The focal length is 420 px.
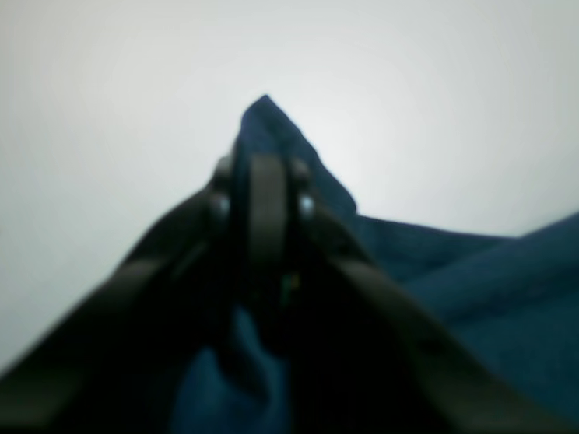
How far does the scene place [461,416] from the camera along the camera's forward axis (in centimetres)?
5.5

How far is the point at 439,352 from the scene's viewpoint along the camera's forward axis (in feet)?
0.217

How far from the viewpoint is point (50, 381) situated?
5.3 cm

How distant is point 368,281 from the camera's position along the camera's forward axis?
0.269ft

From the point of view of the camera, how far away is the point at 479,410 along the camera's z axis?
0.056 meters

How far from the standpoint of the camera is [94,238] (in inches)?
6.25

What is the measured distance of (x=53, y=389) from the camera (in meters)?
0.052
